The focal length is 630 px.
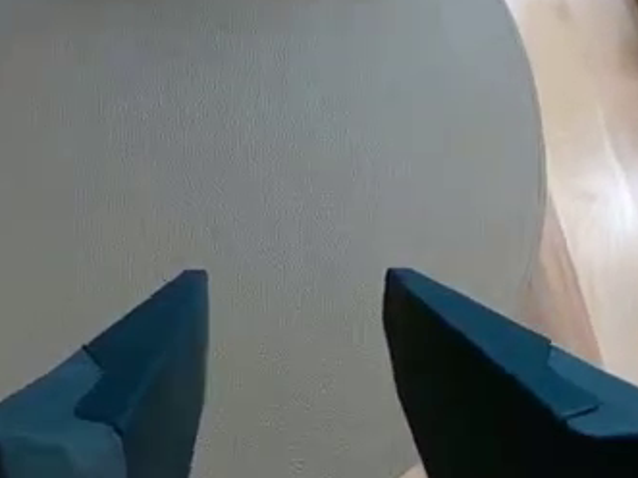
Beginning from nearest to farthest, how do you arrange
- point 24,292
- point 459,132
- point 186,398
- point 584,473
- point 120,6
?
1. point 584,473
2. point 186,398
3. point 24,292
4. point 120,6
5. point 459,132

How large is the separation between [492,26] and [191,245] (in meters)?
0.19

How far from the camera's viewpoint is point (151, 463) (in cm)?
6.8

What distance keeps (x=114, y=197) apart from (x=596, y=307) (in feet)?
0.73

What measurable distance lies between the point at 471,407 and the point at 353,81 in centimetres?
23.0

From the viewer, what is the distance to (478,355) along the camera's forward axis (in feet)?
0.25

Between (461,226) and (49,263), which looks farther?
(461,226)

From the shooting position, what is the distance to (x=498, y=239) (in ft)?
0.95

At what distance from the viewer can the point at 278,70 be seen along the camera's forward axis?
0.28 meters

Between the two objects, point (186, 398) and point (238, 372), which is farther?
point (238, 372)

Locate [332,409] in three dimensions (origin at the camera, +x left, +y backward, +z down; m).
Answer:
(-0.005, -0.255, 0.067)

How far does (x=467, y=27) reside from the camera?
0.31 m

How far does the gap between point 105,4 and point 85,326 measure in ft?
0.45

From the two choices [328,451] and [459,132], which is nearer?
[328,451]

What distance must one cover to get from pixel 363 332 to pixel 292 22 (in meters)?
0.14

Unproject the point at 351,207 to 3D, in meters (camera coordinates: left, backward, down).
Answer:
(-0.013, -0.274, -0.014)

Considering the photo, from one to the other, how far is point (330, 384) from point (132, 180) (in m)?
0.11

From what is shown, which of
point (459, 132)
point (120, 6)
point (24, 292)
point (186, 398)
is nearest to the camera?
point (186, 398)

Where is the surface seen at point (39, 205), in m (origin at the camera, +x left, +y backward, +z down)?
(0.109, -0.235, -0.013)

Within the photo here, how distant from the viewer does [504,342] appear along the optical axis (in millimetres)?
79

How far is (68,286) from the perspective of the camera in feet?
0.76

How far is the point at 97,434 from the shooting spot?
0.184 feet

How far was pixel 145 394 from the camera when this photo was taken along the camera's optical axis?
0.212ft
